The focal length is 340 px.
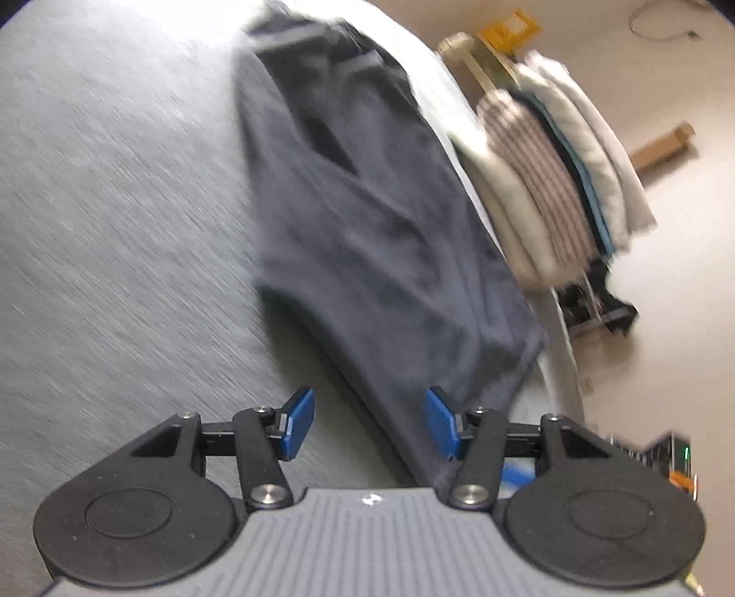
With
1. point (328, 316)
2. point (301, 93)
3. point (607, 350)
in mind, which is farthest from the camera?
point (607, 350)

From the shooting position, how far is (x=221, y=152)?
0.601 ft

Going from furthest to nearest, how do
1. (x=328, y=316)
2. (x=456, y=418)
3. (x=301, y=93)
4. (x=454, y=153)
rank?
(x=454, y=153) > (x=301, y=93) > (x=328, y=316) > (x=456, y=418)

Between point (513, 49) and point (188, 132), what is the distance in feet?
5.711

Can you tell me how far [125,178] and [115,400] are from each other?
11.1 cm

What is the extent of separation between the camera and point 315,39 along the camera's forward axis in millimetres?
245

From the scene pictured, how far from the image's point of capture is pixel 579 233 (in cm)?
39.1

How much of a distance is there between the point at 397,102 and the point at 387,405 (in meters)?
0.312

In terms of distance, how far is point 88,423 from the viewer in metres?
0.094

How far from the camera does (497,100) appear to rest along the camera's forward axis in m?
0.421

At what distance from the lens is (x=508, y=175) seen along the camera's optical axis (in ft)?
1.486

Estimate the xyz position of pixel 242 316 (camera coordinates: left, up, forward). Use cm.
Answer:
(6.4, -0.2, 16.2)

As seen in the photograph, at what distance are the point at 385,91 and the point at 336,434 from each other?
0.337 metres

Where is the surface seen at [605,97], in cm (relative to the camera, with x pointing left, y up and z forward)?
(-123.6, 113.3, 121.3)

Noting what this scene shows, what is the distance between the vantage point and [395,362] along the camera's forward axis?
0.722 ft

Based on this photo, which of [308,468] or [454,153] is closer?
[308,468]

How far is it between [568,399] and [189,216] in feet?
1.925

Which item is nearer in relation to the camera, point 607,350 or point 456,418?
point 456,418

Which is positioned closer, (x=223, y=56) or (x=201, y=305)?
(x=201, y=305)

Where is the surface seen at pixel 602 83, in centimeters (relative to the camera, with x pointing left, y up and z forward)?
(-124.8, 123.7, 120.9)

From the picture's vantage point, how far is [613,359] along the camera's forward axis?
4.141 ft

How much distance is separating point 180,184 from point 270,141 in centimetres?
7.3

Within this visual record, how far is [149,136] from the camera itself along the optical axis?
0.149m
